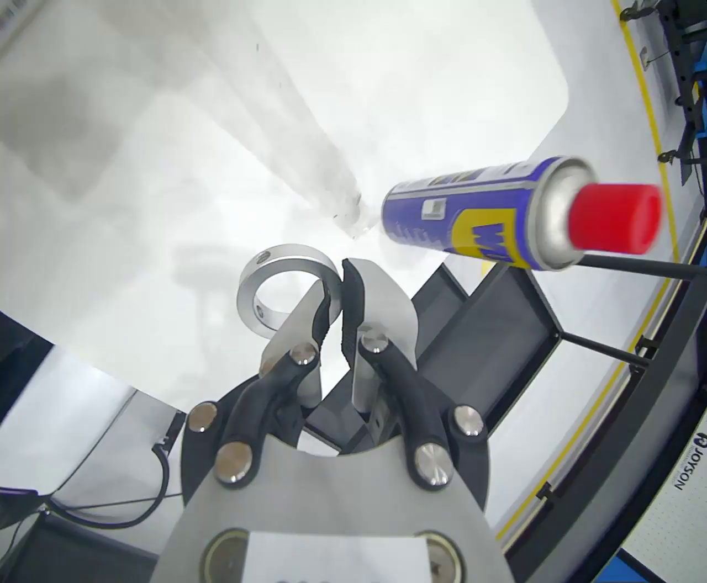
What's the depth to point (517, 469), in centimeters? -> Roughly 169.0 cm.
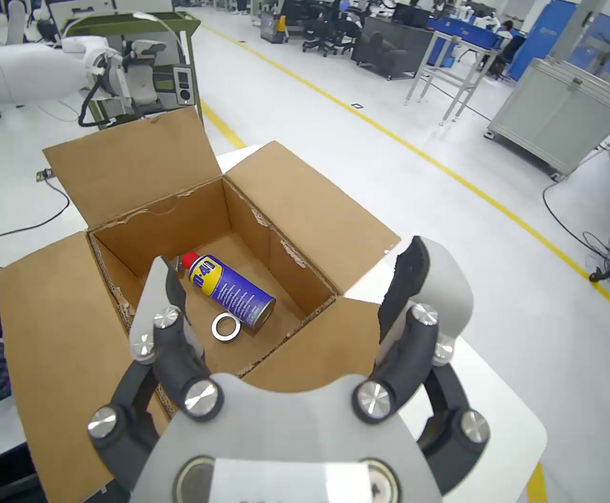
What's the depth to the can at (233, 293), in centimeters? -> Roughly 38.8 cm.
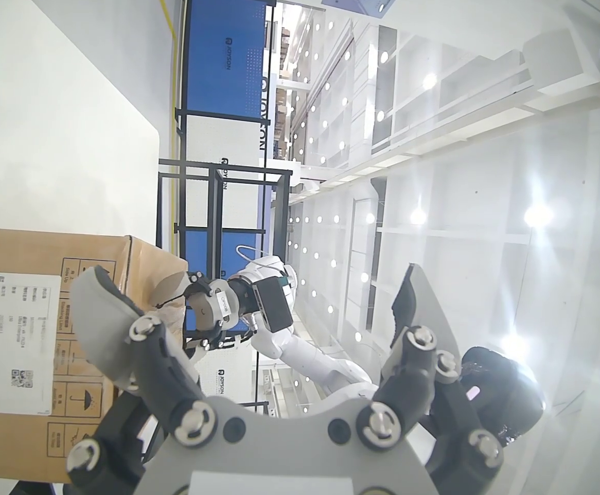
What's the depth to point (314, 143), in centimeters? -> Roughly 725.9 cm.
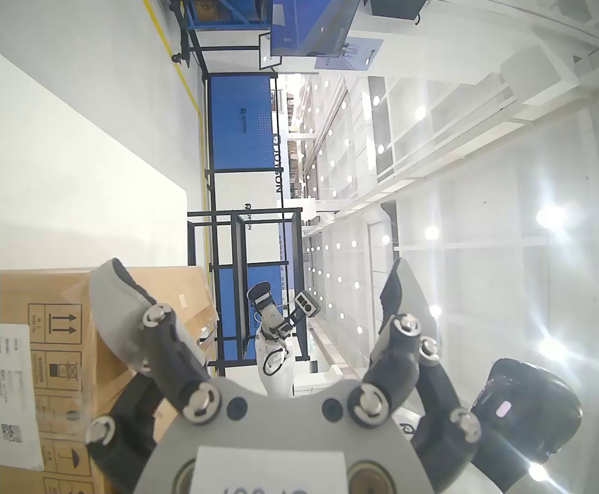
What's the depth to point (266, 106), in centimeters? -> Roughly 317.2 cm.
